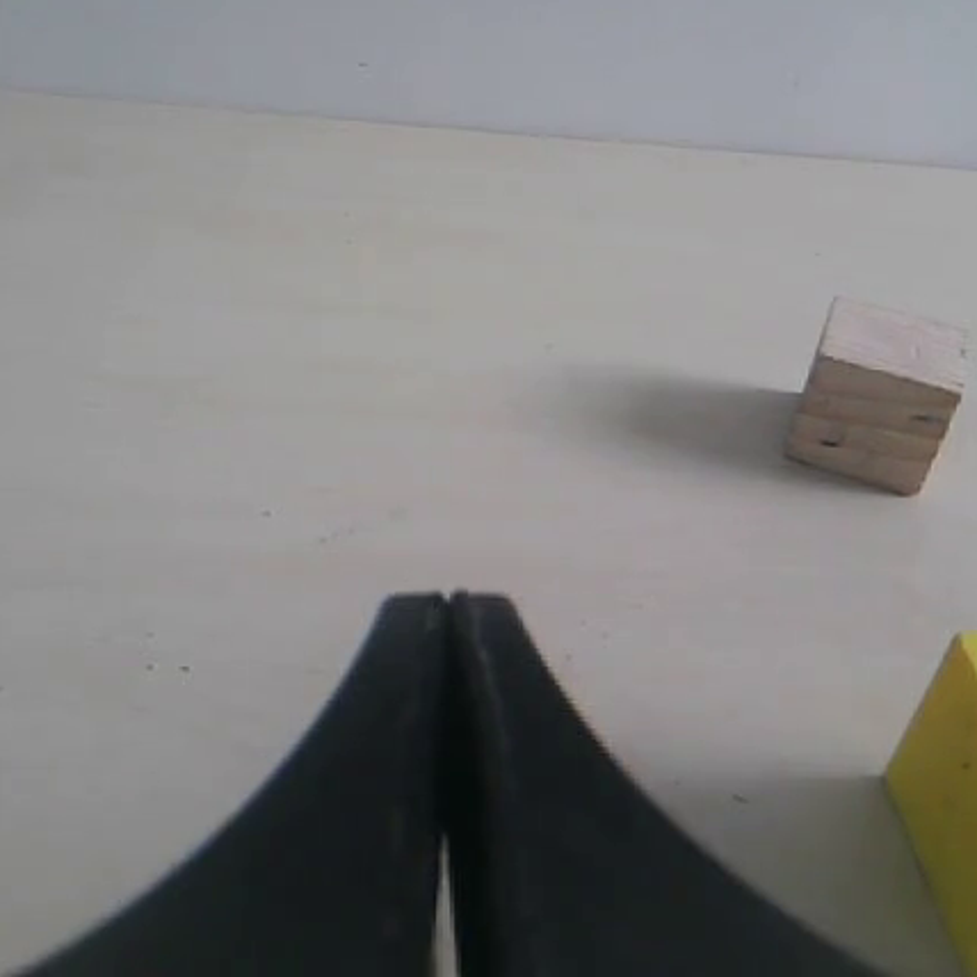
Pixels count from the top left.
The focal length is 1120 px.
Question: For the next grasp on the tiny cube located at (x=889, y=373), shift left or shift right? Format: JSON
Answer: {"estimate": "right"}

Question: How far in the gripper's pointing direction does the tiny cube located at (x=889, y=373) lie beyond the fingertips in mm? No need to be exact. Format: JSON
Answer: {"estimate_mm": 277}

